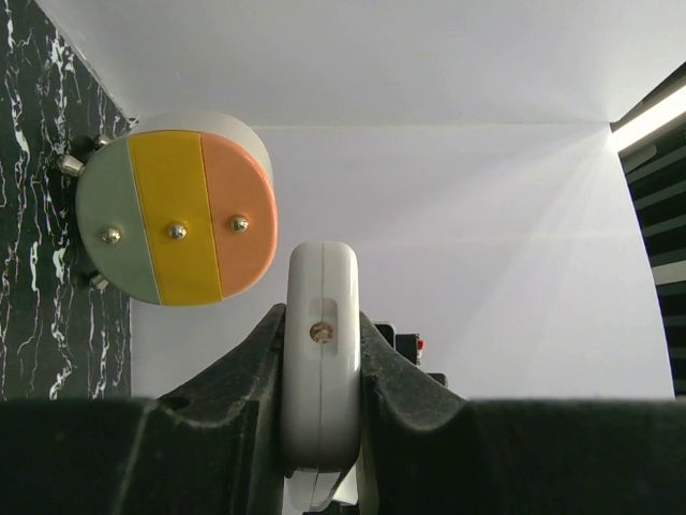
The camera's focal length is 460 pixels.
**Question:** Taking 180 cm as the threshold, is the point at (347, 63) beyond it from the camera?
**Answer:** no

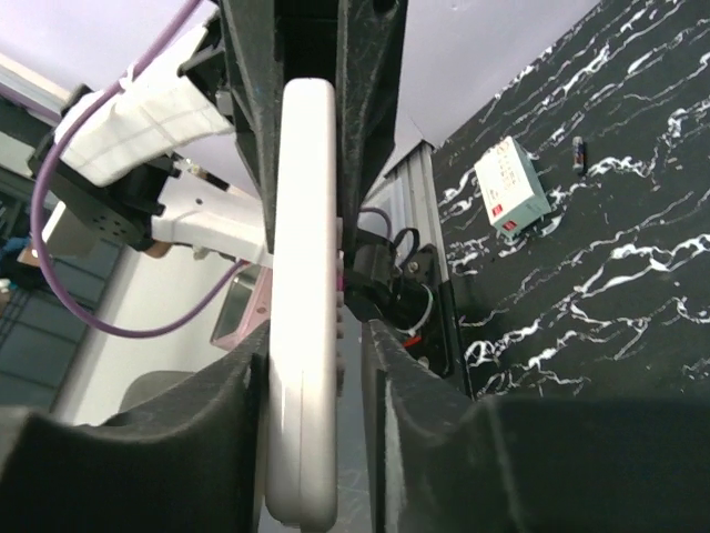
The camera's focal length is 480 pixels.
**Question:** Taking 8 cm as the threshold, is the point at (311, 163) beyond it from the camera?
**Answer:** yes

